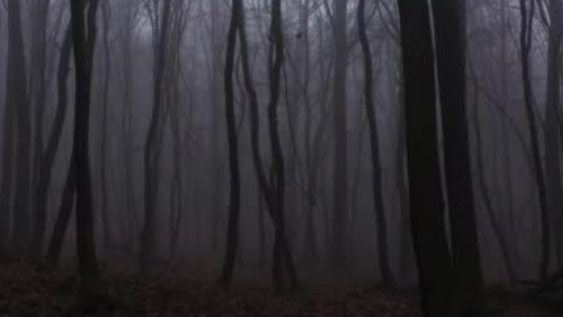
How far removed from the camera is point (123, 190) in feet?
83.4

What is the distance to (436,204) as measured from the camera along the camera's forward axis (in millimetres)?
6026

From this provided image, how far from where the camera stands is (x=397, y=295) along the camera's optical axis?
33.5 ft

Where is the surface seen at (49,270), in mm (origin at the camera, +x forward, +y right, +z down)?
(9236, -3400, 1649)

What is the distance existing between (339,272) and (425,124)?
41.2ft

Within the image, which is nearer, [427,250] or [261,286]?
[427,250]

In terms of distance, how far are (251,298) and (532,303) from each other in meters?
4.27

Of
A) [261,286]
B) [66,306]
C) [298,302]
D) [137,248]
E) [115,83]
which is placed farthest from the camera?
[115,83]

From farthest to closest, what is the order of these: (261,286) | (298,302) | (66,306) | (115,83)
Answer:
(115,83) > (261,286) > (298,302) > (66,306)

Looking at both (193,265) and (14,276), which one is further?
(193,265)

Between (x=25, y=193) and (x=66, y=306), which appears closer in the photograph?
(x=66, y=306)

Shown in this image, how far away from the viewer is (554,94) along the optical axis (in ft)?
53.8

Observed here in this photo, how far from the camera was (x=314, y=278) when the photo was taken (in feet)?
54.8

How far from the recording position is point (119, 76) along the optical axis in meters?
29.0

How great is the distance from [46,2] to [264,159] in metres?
18.0

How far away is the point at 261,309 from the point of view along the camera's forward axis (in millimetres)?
8833

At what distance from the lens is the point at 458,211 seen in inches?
330

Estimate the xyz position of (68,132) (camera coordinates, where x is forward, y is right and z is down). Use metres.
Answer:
(32.39, -10.96, -1.33)

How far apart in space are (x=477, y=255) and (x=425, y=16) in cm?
363

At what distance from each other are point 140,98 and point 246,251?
1531 cm

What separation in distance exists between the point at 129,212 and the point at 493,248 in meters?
14.3

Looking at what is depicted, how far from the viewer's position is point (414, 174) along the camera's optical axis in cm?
604

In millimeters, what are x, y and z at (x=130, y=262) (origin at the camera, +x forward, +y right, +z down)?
(17448, -4115, 2855)
